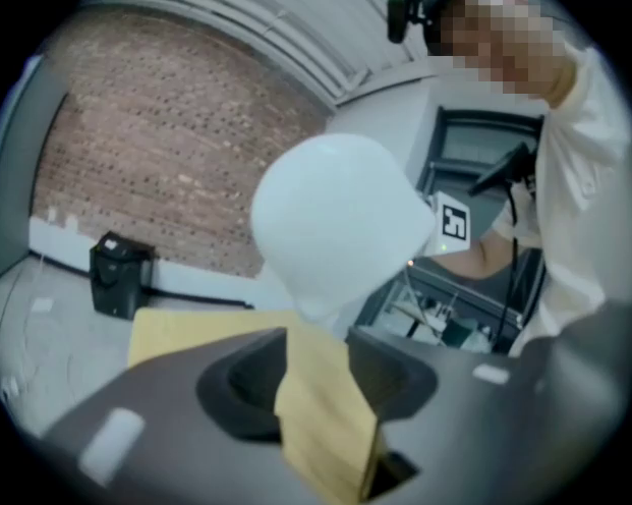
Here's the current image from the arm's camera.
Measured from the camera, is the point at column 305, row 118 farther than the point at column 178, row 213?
Yes.
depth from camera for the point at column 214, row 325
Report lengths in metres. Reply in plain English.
0.39 m or so.
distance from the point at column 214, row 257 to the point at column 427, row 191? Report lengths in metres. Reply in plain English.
Roughly 1.97 m in a straight line.
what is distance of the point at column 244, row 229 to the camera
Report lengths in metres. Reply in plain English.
The camera is 1.50 m from the point at column 244, row 229.
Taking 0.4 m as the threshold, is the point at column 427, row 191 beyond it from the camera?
Yes.
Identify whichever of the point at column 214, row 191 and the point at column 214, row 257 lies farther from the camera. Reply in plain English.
the point at column 214, row 257
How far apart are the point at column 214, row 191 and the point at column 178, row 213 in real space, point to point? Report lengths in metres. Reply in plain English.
Close to 0.38 m.
